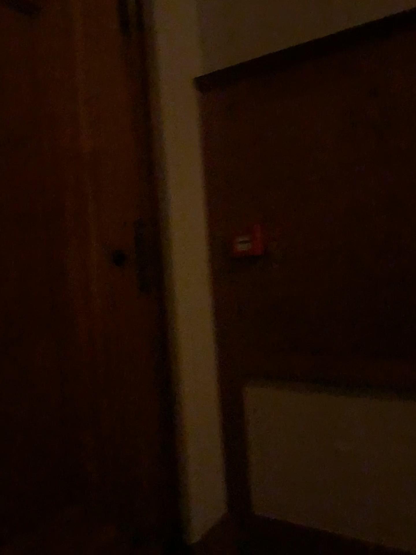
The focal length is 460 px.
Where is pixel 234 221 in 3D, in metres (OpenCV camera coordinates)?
(0.12, -0.23, 2.08)

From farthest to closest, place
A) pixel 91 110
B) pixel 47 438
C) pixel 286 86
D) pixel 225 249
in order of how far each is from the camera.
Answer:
pixel 225 249 → pixel 286 86 → pixel 91 110 → pixel 47 438

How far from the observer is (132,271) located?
6.35 ft

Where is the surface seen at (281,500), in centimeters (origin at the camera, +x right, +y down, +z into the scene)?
(34, 103, 207)

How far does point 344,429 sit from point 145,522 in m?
0.91

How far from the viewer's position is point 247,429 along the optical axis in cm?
213

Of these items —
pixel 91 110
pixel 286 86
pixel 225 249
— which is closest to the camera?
pixel 91 110

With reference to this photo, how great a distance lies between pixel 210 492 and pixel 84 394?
0.91 m

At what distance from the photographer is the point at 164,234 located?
1980 mm

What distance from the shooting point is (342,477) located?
1.92 metres

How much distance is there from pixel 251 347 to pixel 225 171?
2.63 feet

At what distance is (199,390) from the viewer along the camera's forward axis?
2.15 meters

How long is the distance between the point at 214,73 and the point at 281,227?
0.78m

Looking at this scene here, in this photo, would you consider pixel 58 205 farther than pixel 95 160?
No

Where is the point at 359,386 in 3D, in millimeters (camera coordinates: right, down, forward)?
(611, 458, 1845)

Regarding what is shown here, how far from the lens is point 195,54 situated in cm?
217

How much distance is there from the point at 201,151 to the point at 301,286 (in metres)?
0.78

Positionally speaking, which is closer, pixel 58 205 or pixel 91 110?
pixel 58 205

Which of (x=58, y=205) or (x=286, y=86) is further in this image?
(x=286, y=86)

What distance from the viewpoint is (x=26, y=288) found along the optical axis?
147 cm

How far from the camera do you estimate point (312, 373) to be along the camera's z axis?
1.94 m

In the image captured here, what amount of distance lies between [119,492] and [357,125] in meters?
1.69

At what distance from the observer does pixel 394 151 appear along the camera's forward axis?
1717mm
